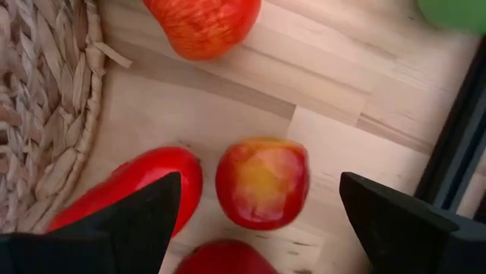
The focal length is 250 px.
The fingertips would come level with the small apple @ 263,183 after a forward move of 21mm.
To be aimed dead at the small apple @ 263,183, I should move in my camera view down.
